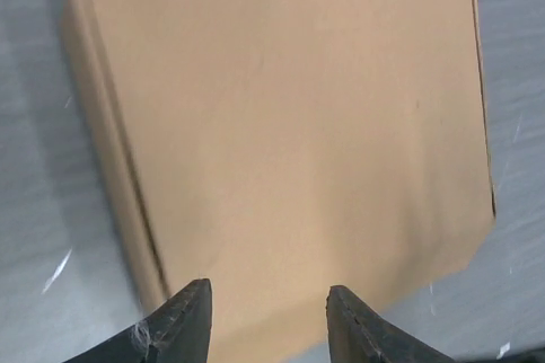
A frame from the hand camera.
Prompt: How far off is the cardboard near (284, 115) from the hand's fingertips? I need it in metres.
Response: 0.123 metres

